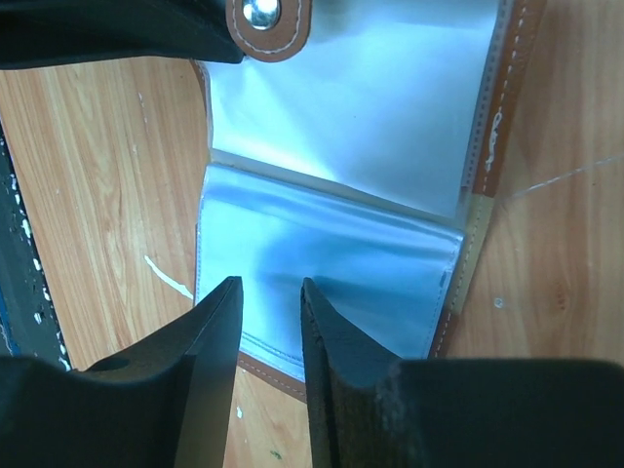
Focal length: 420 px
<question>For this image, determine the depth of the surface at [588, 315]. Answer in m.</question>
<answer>0.120 meters.</answer>
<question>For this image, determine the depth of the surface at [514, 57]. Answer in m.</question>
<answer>0.110 meters.</answer>
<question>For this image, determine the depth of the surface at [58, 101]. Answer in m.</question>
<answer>0.199 meters.</answer>
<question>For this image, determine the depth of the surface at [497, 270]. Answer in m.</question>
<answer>0.127 meters.</answer>
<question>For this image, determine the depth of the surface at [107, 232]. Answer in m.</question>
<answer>0.207 meters.</answer>
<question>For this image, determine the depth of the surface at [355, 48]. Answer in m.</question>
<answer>0.123 meters.</answer>
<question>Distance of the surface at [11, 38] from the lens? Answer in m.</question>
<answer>0.115 meters.</answer>
